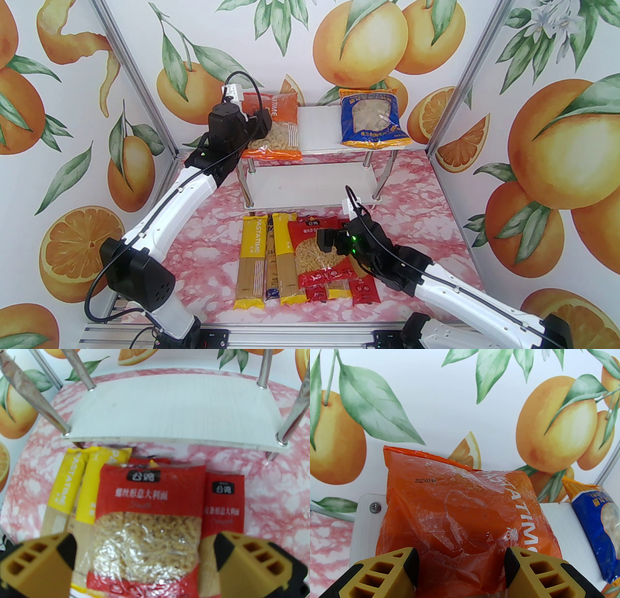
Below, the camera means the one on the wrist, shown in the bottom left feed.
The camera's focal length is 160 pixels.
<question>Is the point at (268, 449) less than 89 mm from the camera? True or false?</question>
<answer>False.</answer>
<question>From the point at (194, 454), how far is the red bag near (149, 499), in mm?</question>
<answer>147 mm.</answer>
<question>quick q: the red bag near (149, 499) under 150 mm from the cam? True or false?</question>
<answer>False.</answer>
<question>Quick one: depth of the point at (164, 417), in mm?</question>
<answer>285 mm.</answer>
